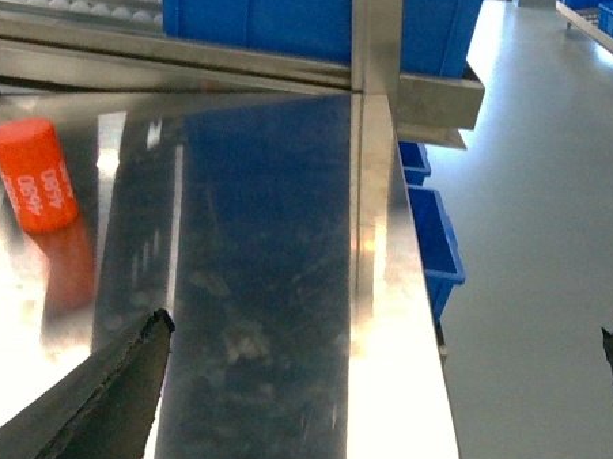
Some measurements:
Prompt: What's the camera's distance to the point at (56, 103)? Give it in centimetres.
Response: 71.2cm.

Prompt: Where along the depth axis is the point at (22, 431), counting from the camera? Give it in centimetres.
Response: 7.6cm.

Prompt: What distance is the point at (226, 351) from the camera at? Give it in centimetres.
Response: 33.8cm.

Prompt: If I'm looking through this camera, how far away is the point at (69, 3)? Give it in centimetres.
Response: 99.0cm.

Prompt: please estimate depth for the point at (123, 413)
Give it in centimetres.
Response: 8.9cm.

